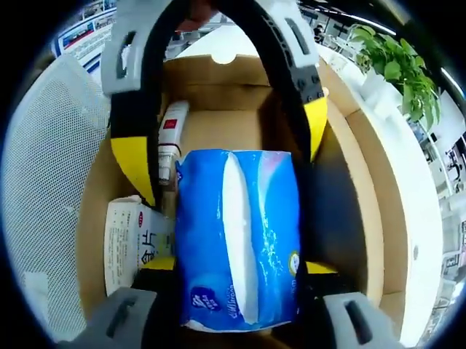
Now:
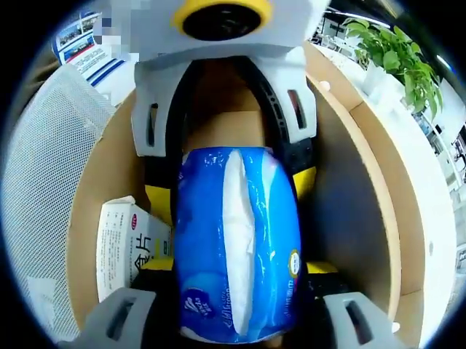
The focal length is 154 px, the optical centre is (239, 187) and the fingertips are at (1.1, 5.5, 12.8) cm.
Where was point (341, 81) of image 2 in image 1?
[340, 88]
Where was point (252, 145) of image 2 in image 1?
[250, 149]
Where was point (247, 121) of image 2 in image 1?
[246, 121]
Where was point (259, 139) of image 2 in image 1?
[256, 140]
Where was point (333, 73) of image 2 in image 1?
[333, 80]
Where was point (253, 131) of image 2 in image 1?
[250, 132]
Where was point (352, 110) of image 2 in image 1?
[348, 116]
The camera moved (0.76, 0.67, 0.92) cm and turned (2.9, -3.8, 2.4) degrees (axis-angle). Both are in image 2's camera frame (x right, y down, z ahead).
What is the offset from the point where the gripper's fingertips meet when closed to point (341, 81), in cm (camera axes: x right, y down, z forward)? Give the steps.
In image 1: (340, 88)
Lens distortion: too large to triangulate
Depth ≈ 14.2 cm
Right of the camera ≈ 14.5 cm
Down from the camera ≈ -15.0 cm
Offset = (right, down, depth) - fingertips = (14.5, -15.0, 14.2) - (1.1, 5.5, 12.8) = (13.4, -20.5, 1.4) cm
Between the fingers? no
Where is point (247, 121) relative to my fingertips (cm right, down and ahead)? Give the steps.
In image 1: (246, 121)
Lens distortion: small
Corrected for the turn = (246, 121) rotated by (-2.9, 3.8, -2.4) degrees = (253, 129)
Shift in y = 129 - 121 = 8 px, too small to triangulate
Depth ≈ 18.8 cm
Right of the camera ≈ 1.1 cm
Down from the camera ≈ -8.7 cm
Offset = (right, down, depth) - fingertips = (1.1, -8.7, 18.8) - (1.1, 5.5, 12.8) = (0.0, -14.2, 6.0) cm
Between the fingers? no
